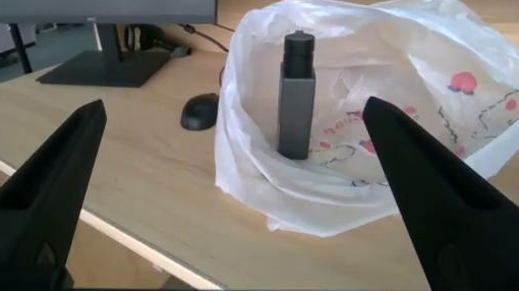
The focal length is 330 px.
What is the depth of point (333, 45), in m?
0.450
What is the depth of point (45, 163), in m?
0.086
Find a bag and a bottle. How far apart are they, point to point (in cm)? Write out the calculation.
Bag: pixel (336, 190), depth ≈ 31.2 cm
Bottle: pixel (296, 98), depth ≈ 35.1 cm
Difference in the image plane ≈ 9.4 cm
Depth difference = 35.1 - 31.2 = 3.9 cm
Straight-line distance = sqrt(difference in the image plane^2 + depth difference^2) = sqrt(9.4^2 + 3.9^2) = 10.2 cm
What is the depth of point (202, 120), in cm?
46.4
